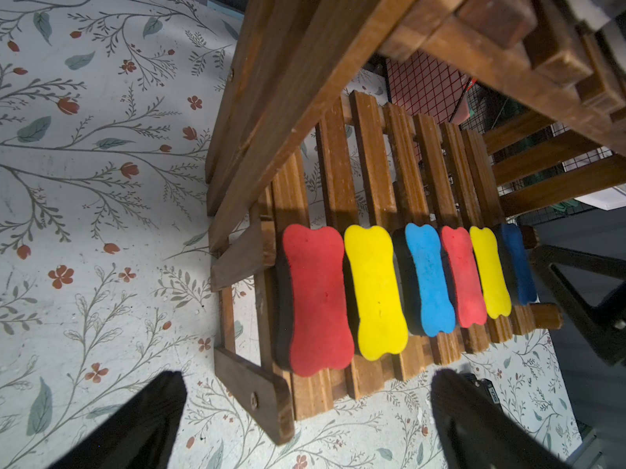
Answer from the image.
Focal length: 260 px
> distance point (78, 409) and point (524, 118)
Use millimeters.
The 3D distance between point (78, 409) and point (524, 118) comes to 465 mm.
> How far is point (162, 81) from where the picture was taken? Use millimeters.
The z-distance from the camera to point (162, 81) is 288 mm.
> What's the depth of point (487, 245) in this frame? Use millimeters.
From the viewpoint of this photo, point (487, 245) is 222 mm away.
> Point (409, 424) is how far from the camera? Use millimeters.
The camera's distance to point (409, 424) comes out to 343 mm.
